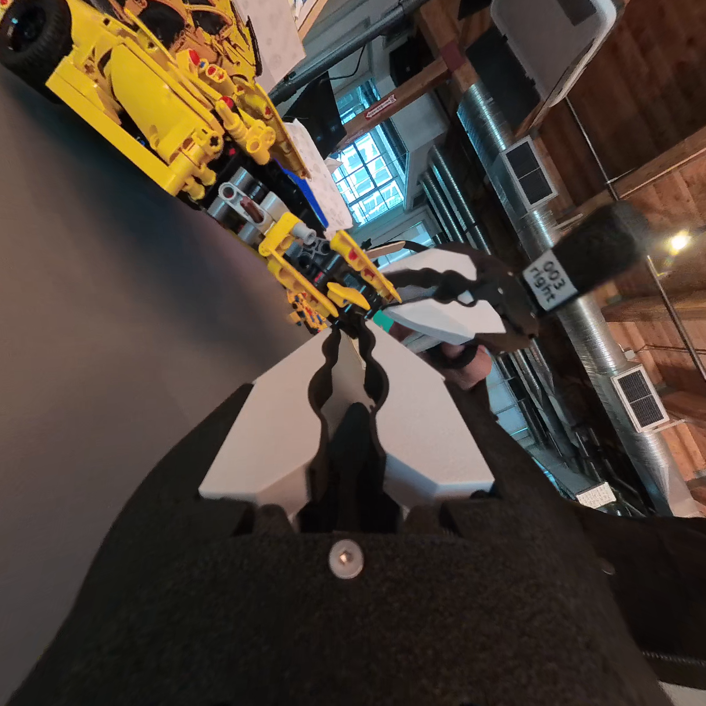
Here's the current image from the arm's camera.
Input: How far away does the spot at (424,323) sit from the point where this was shot (cm)? Answer in JSON.
Output: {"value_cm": 17.2}
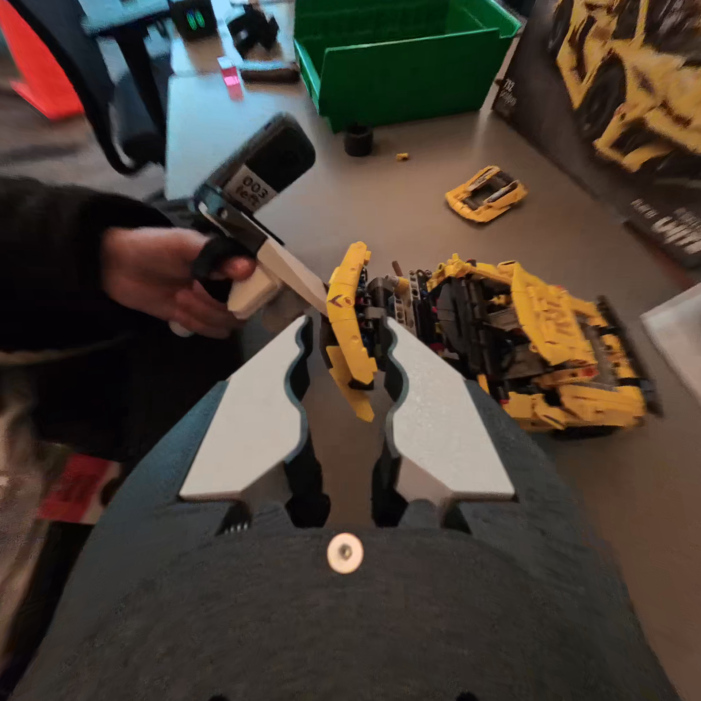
Input: How far away does the spot at (150,239) sit from the point where this was shot (cm)? Answer in JSON.
Output: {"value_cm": 22.2}
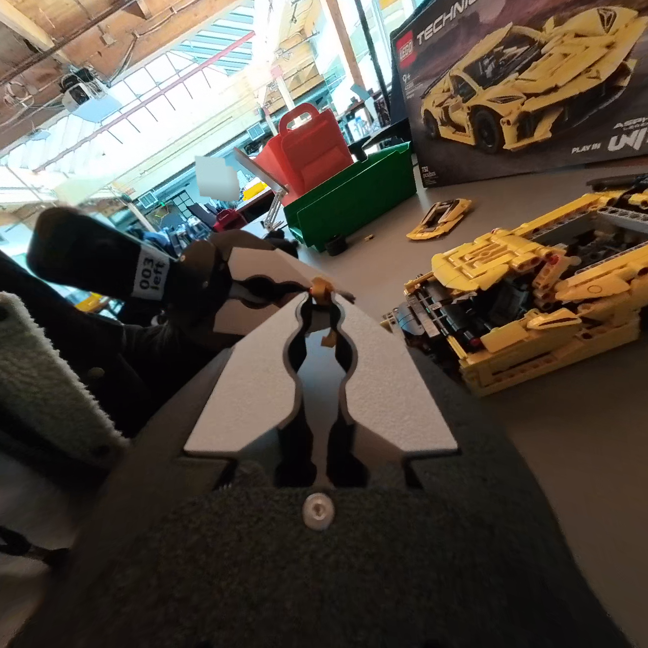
Input: How far away does the spot at (0,62) sit from the point where this was shot (cm)? Answer in JSON.
Output: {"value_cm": 325.8}
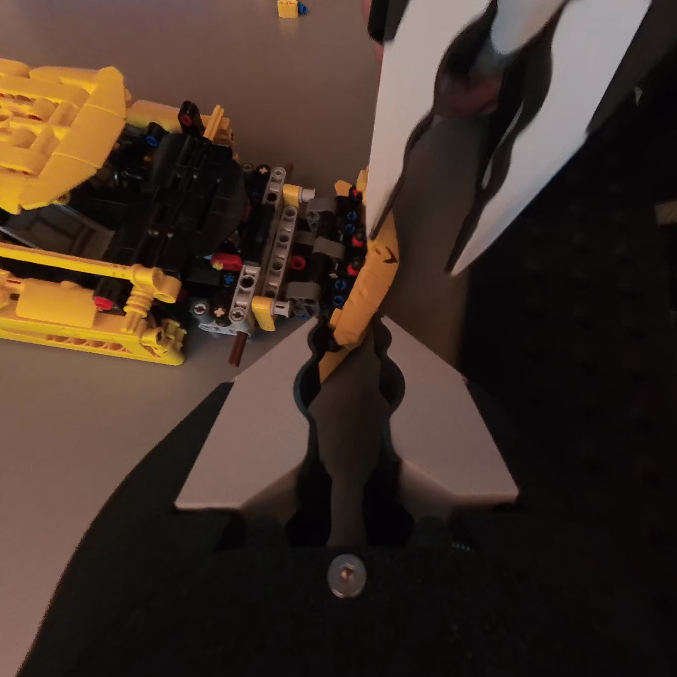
Input: How far away does the spot at (627,72) sit from the point where this was shot (cm)? Answer in JSON.
Output: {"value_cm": 10.6}
